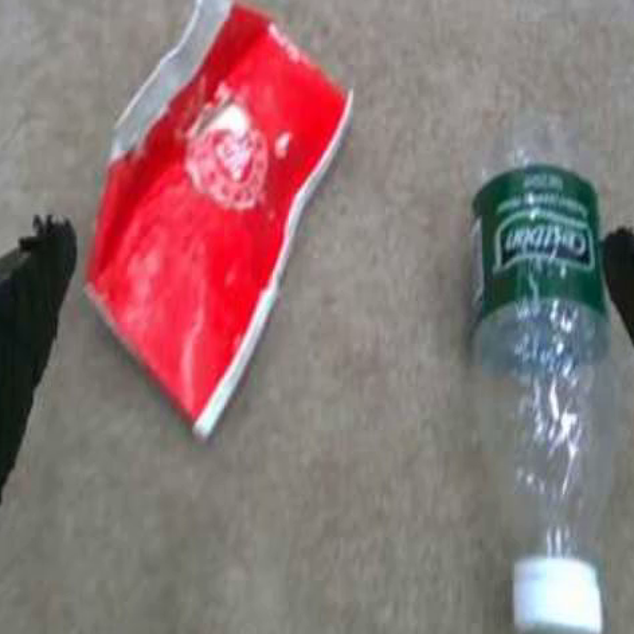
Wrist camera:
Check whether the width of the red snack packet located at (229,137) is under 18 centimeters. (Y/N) Y
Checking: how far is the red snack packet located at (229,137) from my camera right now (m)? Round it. 0.30 meters
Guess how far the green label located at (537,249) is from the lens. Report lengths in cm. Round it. 28 centimeters
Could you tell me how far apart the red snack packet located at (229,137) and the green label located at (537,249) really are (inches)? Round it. 6 inches
